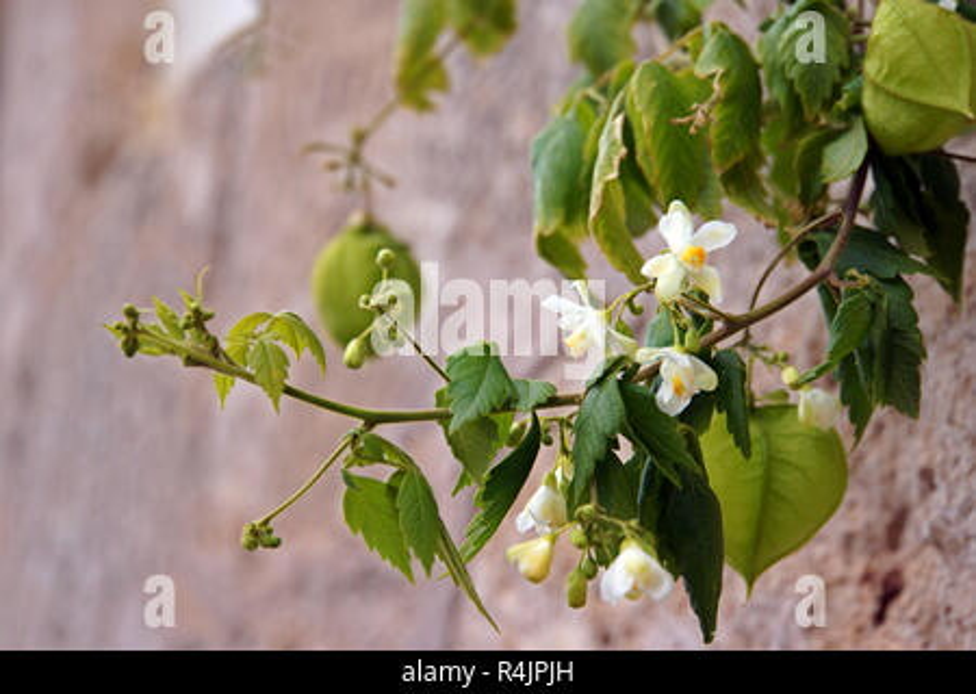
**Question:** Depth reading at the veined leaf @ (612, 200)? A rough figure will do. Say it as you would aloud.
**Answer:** four hundred twenty-three millimetres

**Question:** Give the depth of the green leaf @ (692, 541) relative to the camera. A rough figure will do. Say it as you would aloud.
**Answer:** three hundred eighty-four millimetres

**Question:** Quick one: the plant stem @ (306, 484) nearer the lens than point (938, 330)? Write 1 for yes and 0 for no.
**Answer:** 1

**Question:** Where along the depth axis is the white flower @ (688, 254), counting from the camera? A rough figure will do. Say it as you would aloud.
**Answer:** three hundred seventy-eight millimetres

